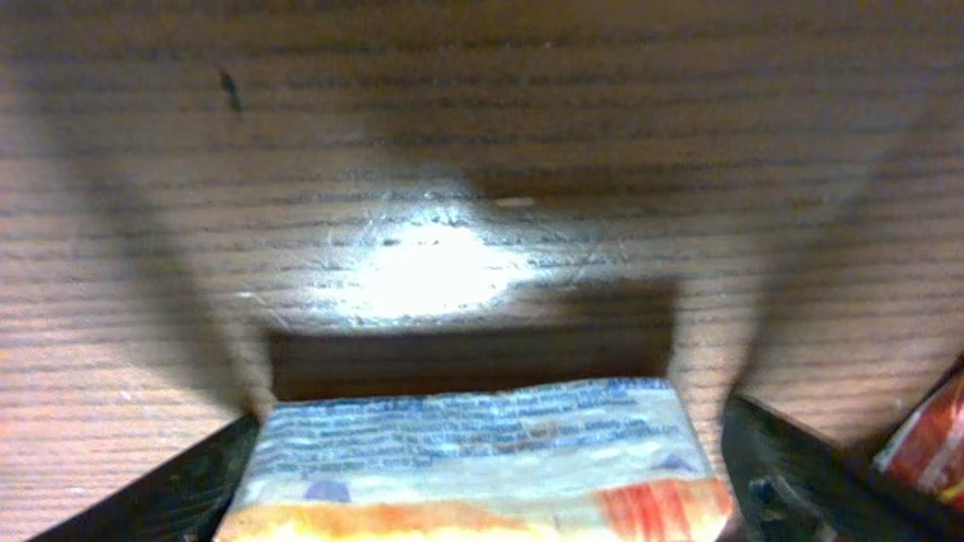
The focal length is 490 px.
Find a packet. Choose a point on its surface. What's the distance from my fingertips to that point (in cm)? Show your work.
Where the fingertips would meet: at (476, 448), depth ≈ 9.5 cm
Packet: at (558, 461), depth ≈ 7.2 cm
Forward = object depth - fingertip depth = 7.2 - 9.5 = -2.3 cm
Right of the fingertips ≈ 1.2 cm
Down from the fingertips ≈ -0.6 cm
Distance = √(forward² + right² + down²) = √((-2.3)² + 1.2² + (-0.6)²) = 2.7 cm
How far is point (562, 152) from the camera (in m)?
0.062
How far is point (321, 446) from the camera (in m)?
0.077
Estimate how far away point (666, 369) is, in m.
0.086
